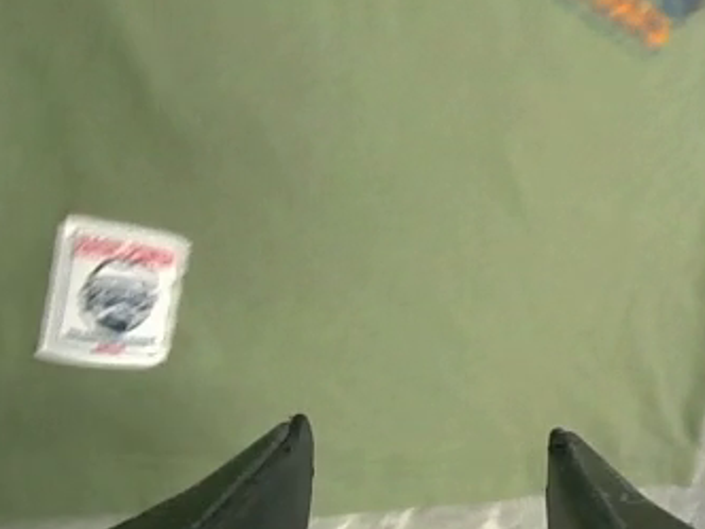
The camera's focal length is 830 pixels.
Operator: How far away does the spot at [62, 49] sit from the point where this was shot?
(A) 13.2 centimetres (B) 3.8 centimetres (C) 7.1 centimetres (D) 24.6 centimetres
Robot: (D) 24.6 centimetres
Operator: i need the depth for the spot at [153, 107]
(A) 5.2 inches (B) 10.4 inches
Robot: (B) 10.4 inches
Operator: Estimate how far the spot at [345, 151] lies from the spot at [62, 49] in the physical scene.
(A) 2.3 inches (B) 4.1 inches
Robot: (B) 4.1 inches
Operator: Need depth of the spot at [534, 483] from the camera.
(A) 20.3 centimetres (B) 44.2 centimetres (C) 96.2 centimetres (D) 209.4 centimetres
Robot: (B) 44.2 centimetres
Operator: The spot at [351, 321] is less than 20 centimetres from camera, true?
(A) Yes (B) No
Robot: (B) No
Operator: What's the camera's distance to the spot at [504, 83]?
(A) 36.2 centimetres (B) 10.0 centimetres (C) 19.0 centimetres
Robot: (A) 36.2 centimetres
